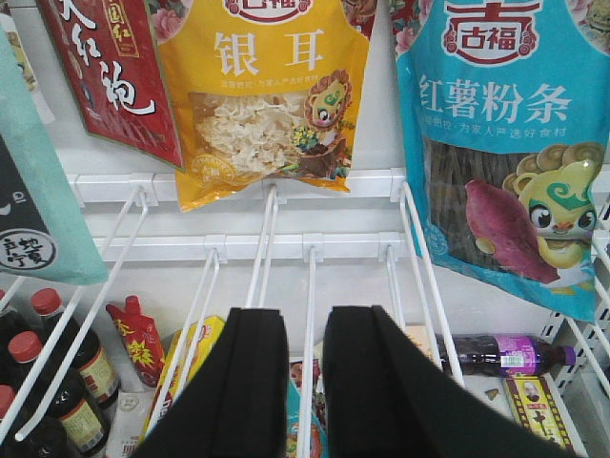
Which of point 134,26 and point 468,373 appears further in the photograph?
point 468,373

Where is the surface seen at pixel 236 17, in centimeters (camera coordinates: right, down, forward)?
(-5.1, -15.0, 35.9)

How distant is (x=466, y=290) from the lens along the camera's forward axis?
2.195ft

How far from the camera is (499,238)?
0.442m

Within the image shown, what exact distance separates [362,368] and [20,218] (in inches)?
8.48

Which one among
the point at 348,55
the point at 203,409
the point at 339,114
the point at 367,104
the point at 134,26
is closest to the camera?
the point at 203,409

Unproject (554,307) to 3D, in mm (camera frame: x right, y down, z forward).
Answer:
(243, 90, 460)

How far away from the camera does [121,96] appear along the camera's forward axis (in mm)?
414

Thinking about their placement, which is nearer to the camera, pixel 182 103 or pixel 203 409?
pixel 203 409

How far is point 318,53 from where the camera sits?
392mm

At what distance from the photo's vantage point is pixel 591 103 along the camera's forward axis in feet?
1.125

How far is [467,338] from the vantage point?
2.384 feet

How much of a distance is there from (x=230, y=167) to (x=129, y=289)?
1.092 feet

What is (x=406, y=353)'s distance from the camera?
87 millimetres

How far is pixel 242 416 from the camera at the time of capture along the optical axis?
0.247 feet

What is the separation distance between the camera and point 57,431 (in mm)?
570

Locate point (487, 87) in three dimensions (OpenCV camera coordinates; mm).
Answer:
(145, -101, 373)

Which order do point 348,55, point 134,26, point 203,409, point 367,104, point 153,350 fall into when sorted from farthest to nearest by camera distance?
point 153,350 → point 367,104 → point 348,55 → point 134,26 → point 203,409

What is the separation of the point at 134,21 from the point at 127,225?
305 mm

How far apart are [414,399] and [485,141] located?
36.1cm

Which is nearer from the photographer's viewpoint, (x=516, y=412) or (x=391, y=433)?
(x=391, y=433)

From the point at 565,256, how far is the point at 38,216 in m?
0.410

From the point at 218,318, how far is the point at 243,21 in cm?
47.7
